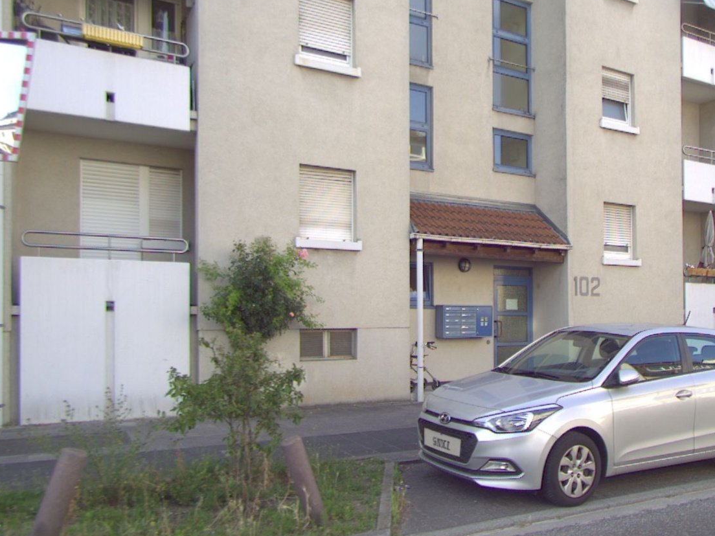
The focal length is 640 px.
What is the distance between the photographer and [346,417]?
8.94 metres

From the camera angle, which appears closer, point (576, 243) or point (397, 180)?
point (397, 180)

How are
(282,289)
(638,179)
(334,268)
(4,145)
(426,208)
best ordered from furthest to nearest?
(638,179)
(426,208)
(334,268)
(282,289)
(4,145)

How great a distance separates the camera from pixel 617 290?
13114mm

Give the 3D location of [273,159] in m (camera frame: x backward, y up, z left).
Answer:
(-10.12, 1.59, 1.26)

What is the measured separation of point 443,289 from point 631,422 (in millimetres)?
7177

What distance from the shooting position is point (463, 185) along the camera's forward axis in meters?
12.8

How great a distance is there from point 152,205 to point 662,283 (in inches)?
417

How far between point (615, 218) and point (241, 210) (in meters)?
8.10

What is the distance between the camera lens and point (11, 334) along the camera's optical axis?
8.64 metres

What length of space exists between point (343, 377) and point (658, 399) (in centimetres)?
573

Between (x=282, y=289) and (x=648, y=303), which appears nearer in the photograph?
(x=282, y=289)

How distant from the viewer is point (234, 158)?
32.4 ft

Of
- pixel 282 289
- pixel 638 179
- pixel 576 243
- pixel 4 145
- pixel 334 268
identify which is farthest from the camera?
pixel 638 179

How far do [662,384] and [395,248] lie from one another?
5869 mm

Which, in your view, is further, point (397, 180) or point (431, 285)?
point (431, 285)

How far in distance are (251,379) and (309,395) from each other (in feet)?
15.7

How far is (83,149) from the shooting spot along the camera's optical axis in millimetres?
10193

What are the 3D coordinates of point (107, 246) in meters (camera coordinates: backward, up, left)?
(-10.27, 0.29, 3.80)

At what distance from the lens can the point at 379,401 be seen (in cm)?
1055

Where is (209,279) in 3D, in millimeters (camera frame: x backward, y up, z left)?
(-9589, -176, 2135)

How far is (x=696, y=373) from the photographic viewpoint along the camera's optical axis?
19.2ft

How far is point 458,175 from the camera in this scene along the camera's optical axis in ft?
41.7
